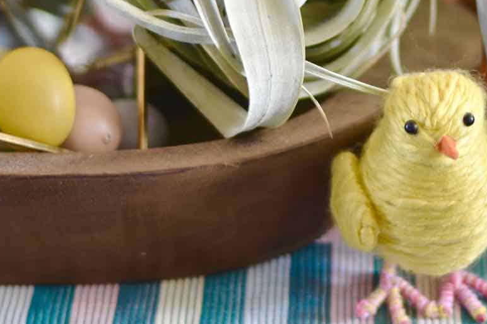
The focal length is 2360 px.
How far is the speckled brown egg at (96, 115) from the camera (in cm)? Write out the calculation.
Edge pixels: (87, 86), (87, 153)
Real size ≈ 3.2 cm
Size in the image = 153 - 86 = 67 px
Depth = focal length × real size / size in the image = 2360 × 3.2 / 67 = 112.7 cm
